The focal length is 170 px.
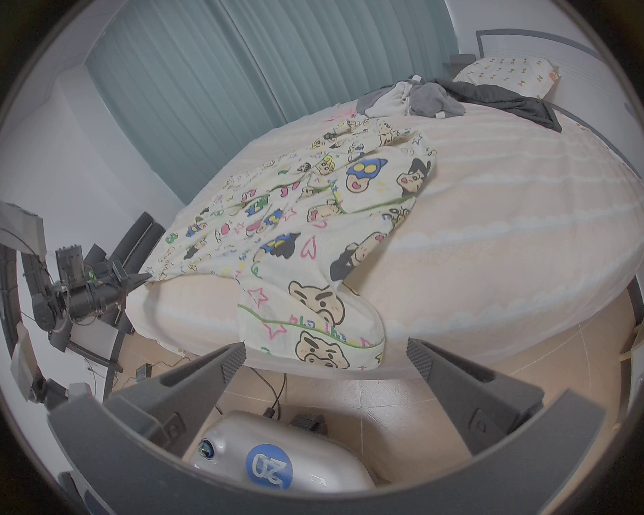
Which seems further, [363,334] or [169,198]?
[169,198]

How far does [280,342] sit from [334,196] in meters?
0.176

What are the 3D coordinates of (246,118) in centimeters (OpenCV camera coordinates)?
(-68.7, -126.6, 123.3)

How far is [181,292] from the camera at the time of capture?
0.246m

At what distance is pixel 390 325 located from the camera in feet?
0.410

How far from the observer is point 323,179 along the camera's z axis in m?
0.255

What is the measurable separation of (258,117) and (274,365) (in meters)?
1.816

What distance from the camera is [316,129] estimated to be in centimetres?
57.0

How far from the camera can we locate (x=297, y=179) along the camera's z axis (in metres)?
0.304

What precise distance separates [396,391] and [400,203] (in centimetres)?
51.8

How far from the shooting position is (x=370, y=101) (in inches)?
16.16

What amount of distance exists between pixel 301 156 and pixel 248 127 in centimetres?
144.5

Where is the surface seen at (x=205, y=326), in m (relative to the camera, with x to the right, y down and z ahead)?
(-0.155, 0.091, 0.196)

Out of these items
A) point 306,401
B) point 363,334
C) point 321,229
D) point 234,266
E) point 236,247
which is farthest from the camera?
point 306,401

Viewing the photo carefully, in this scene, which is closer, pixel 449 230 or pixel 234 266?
pixel 449 230

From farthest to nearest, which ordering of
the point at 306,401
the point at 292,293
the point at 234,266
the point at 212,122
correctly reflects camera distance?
1. the point at 212,122
2. the point at 306,401
3. the point at 234,266
4. the point at 292,293

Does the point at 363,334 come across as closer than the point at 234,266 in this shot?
Yes

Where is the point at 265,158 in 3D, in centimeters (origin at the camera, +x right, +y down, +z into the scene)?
(-20.8, -36.7, 56.8)

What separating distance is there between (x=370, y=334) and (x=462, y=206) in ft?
0.509

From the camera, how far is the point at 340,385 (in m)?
0.458

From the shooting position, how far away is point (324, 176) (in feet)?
0.938

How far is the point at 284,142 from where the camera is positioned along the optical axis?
0.628 meters

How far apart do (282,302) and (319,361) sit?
0.063m
